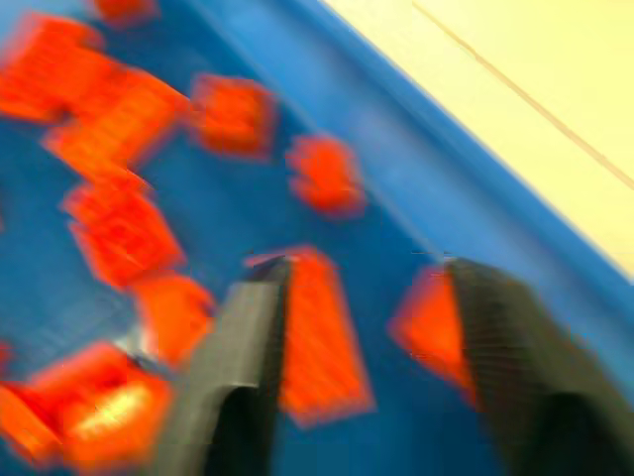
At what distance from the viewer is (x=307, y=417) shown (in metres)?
0.143

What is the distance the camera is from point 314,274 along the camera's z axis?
16.4cm

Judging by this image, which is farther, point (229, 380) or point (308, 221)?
point (308, 221)

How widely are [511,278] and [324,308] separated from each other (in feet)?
0.290

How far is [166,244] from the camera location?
0.552 ft

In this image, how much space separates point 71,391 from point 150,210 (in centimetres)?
7.7

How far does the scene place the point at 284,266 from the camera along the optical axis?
0.087 meters

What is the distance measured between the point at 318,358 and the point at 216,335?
8.8 centimetres

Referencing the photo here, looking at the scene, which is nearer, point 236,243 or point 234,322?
point 234,322

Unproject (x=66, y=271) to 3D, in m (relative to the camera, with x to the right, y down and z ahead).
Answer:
(-0.104, 0.014, 0.164)

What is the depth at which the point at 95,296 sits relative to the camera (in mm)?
160

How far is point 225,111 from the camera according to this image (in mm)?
191

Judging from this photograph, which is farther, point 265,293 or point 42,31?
point 42,31

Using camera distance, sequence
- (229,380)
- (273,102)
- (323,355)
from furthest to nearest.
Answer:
(273,102) > (323,355) > (229,380)

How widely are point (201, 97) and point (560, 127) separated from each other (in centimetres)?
18.6

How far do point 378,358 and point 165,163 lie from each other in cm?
12.9

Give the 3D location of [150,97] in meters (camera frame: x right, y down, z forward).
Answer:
(-0.081, -0.070, 0.193)

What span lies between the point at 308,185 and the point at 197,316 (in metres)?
0.075

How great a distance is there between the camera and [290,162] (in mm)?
186

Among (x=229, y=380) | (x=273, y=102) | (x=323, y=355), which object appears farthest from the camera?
(x=273, y=102)

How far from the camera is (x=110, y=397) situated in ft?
0.445

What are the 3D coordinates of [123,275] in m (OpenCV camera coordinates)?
(-0.079, 0.016, 0.162)

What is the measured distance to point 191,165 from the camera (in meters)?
0.184
